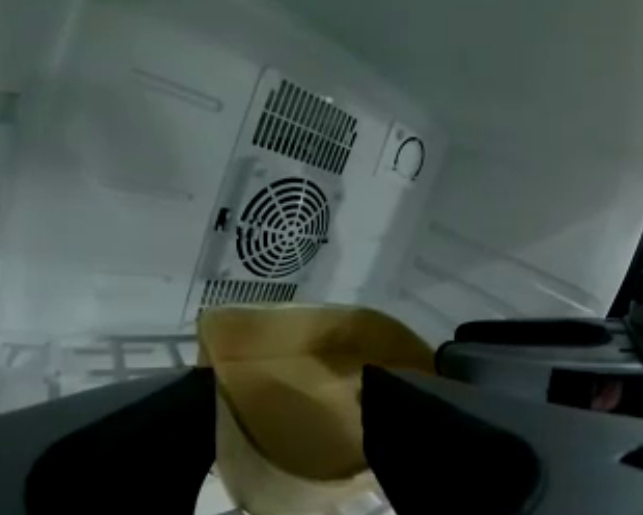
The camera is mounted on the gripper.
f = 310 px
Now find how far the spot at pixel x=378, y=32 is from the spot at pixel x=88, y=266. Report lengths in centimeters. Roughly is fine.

Approx. 22 cm.

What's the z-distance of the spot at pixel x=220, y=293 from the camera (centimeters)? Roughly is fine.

Approx. 23 cm.

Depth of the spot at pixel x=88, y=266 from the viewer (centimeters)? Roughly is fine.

Approx. 15 cm.

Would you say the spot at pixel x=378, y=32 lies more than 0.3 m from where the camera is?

Nope.

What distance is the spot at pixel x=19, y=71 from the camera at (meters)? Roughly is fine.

Approx. 0.08 m.

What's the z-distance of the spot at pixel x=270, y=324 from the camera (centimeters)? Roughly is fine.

Approx. 15 cm.

